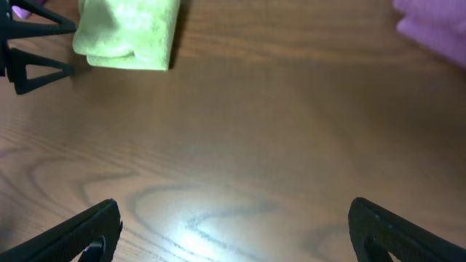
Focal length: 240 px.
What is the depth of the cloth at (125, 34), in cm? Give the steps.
True size ~ 14.8 cm
Edge pixels: (74, 34), (172, 34)
Size in the image = 172 - 74 = 98 px
Depth = focal length * true size / size in the image = 240 * 14.8 / 98 = 36.2 cm
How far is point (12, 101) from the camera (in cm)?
43.0
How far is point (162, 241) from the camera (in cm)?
30.2
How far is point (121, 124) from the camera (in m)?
0.355
